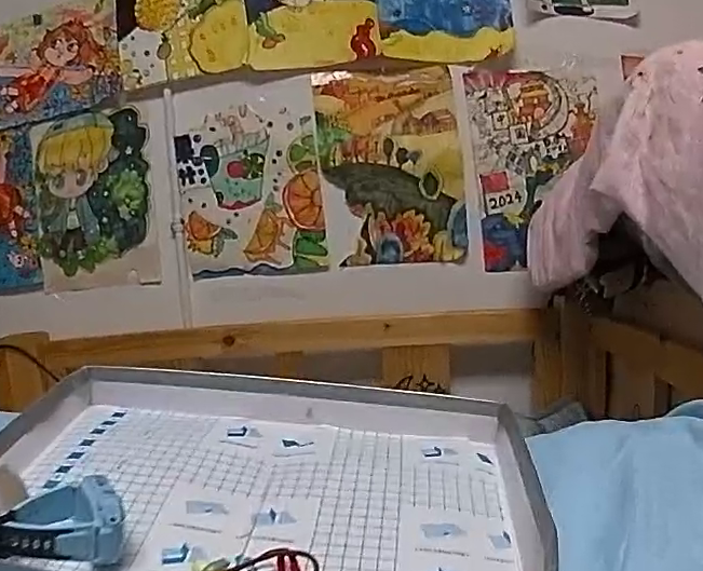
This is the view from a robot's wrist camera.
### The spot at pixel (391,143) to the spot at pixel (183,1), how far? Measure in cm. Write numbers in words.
Forty-nine centimetres

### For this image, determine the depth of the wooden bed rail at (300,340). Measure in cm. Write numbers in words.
One hundred seventeen centimetres

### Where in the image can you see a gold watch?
Not in the image

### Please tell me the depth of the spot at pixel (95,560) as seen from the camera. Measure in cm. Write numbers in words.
Thirty-one centimetres

